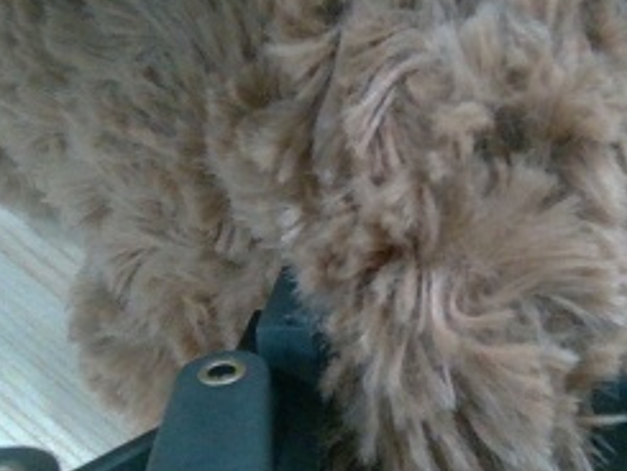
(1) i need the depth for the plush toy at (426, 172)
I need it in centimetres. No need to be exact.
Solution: 7
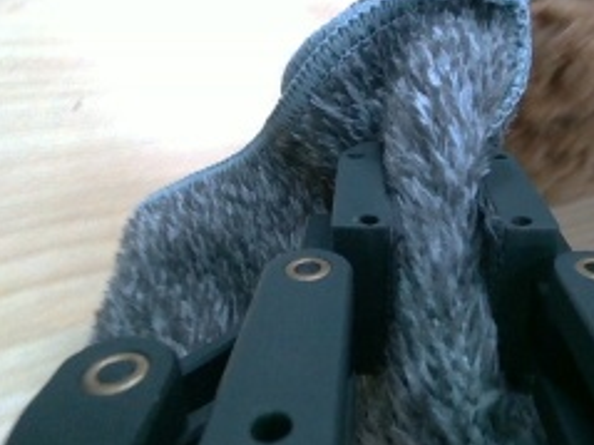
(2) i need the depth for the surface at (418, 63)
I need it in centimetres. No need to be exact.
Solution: 10
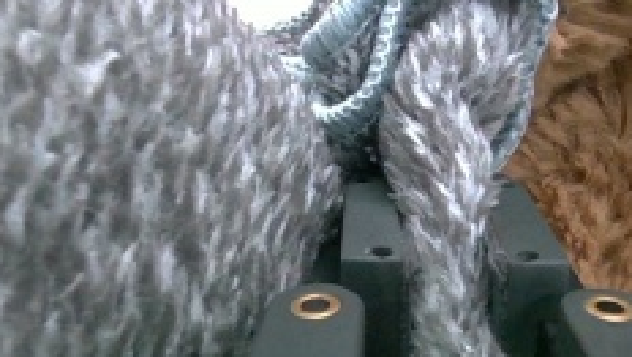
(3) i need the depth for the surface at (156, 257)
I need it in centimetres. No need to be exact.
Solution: 9
